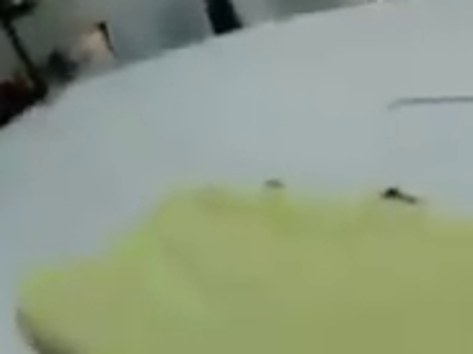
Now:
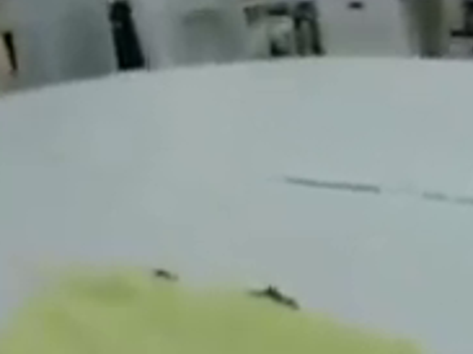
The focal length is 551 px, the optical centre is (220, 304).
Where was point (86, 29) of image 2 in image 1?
[184, 15]
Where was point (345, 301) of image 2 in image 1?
out of view
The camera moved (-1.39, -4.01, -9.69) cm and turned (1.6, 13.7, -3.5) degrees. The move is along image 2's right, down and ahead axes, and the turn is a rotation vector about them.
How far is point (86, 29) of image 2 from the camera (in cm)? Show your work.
Same point in image 1: (184, 15)
Lens distortion: too large to triangulate
Estimated depth ~ 291.2 cm
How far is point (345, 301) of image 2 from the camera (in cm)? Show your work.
Same point in image 1: out of view, so can't triangulate
Estimated depth ~ 45.5 cm
